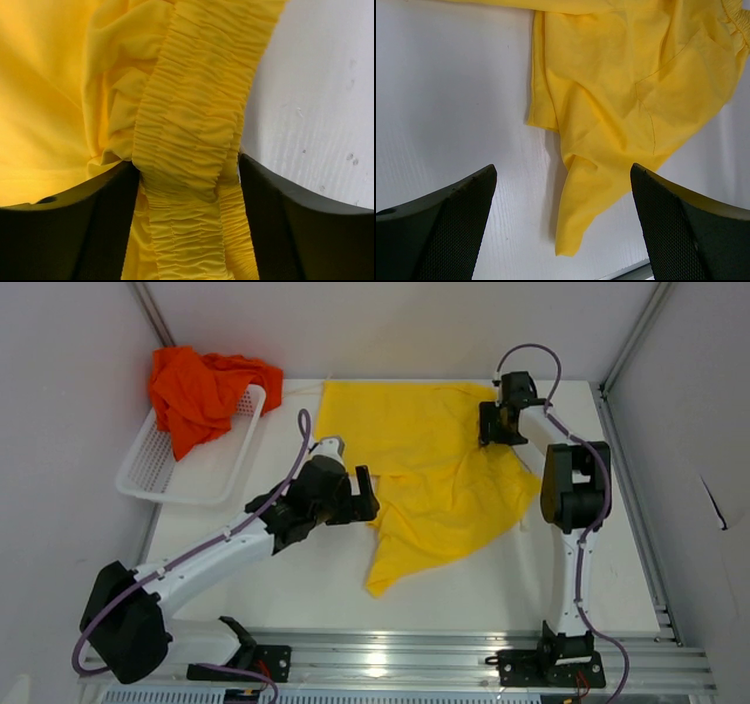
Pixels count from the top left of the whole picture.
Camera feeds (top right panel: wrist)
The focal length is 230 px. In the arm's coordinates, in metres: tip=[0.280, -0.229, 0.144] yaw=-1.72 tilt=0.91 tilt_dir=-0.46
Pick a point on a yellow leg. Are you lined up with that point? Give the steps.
Yellow leg: pixel (622, 87)
Going straight down, the gripper lands at: (523, 154)
Offset right in the picture ≈ 0.121 m
Offset up in the picture ≈ 0.083 m
Picture right, in the arm's axes = (cos(yaw), sin(yaw)) = (cos(-1.72), sin(-1.72)) = (-0.149, -0.989)
Picture up, in the arm's axes = (-sin(yaw), cos(yaw)) = (0.989, -0.149)
Move = offset right × picture right + offset up × picture up = 0.121 × (-0.149, -0.989) + 0.083 × (0.989, -0.149) = (0.064, -0.132) m
Goal = tip + move = (0.280, -0.229) + (0.064, -0.132) = (0.344, -0.361) m
Length of the move = √(0.064² + (-0.132)²) = 0.147 m
Lined up (within 0.02 m)? 0.147 ≥ 0.02, so no
